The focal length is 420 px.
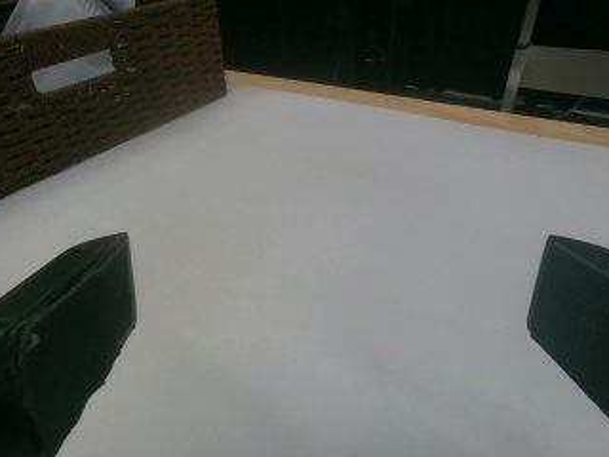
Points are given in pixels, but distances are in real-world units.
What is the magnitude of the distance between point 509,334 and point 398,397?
0.233 ft

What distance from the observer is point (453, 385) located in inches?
7.67

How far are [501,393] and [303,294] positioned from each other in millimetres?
112

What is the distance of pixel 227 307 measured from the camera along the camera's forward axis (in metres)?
0.240

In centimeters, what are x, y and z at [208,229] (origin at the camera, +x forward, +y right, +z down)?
(30.2, -7.1, 0.1)

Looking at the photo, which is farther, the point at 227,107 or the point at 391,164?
the point at 227,107

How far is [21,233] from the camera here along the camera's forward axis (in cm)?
30.8

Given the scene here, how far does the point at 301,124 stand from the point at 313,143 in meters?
0.049

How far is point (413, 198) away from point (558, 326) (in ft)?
0.794

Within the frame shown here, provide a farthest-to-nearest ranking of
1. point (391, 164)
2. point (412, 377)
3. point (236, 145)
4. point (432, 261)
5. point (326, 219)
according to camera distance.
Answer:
point (236, 145), point (391, 164), point (326, 219), point (432, 261), point (412, 377)

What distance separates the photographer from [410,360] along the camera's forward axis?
20.7 cm

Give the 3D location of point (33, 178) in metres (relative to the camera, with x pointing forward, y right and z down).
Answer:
(0.364, -0.246, -0.046)

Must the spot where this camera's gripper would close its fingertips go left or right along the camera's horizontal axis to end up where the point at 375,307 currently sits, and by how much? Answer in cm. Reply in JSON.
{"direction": "right", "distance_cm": 3.6}

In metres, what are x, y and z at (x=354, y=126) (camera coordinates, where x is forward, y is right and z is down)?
(0.436, 0.053, -0.107)

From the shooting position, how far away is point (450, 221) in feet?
0.970

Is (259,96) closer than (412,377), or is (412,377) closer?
(412,377)

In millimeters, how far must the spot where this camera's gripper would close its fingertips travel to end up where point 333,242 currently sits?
171

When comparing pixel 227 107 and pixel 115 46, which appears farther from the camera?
pixel 227 107

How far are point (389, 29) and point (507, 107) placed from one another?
1.909 ft

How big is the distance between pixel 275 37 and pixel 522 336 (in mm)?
1771

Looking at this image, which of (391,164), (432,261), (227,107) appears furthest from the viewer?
(227,107)

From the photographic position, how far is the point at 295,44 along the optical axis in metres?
1.704

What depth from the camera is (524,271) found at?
252 millimetres

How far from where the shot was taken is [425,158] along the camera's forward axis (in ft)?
1.215

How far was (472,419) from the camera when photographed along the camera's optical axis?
182mm

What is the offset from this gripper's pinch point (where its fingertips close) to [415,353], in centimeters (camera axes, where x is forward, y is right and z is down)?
(9.8, 5.1, 5.6)

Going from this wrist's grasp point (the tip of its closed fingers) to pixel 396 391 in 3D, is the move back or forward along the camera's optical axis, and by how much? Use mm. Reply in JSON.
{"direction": "forward", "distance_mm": 81}
